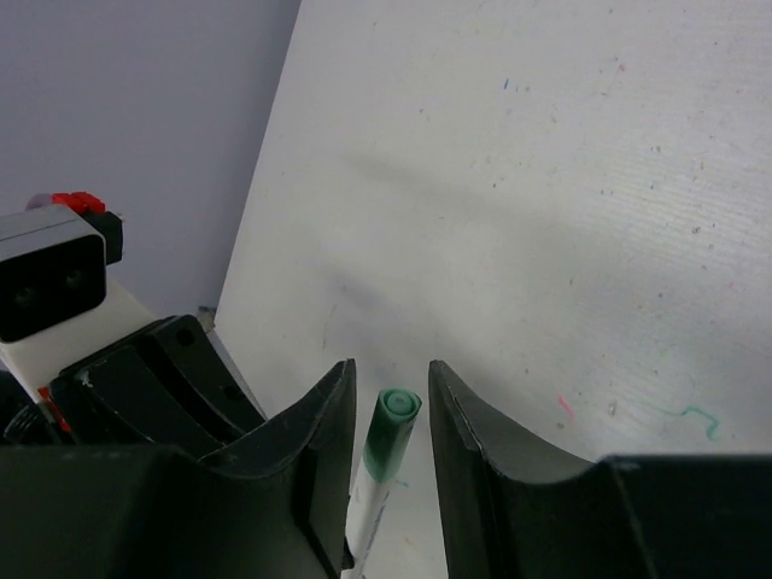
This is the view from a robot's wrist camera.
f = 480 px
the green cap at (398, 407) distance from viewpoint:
5.1 in
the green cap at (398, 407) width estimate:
0.4 in
